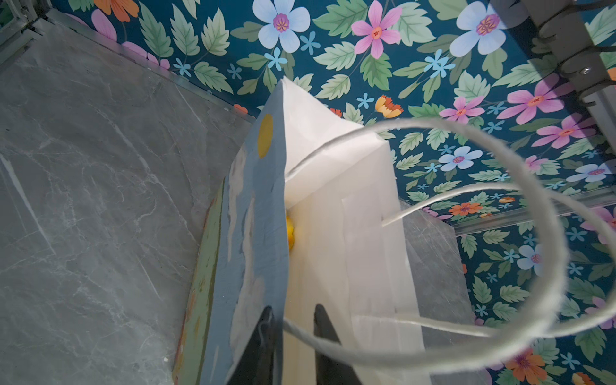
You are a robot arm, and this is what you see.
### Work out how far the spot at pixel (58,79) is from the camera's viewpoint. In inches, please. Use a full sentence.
From the viewpoint of this photo, the spot at pixel (58,79) is 12.3 in away.

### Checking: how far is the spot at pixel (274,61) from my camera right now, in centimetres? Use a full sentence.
The spot at pixel (274,61) lies at roughly 38.6 cm from the camera.

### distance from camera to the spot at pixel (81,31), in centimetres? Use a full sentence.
The camera sees the spot at pixel (81,31) at a depth of 36.4 cm.

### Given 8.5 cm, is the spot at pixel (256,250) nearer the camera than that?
no

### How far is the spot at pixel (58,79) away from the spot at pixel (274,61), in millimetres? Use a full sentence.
A straight line from the spot at pixel (58,79) to the spot at pixel (274,61) would be 324 mm long.

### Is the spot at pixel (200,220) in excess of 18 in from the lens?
no

